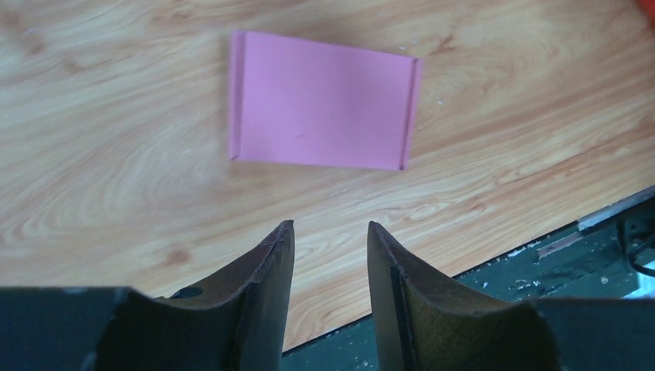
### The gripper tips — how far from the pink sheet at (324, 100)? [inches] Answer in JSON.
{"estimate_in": 4.3}

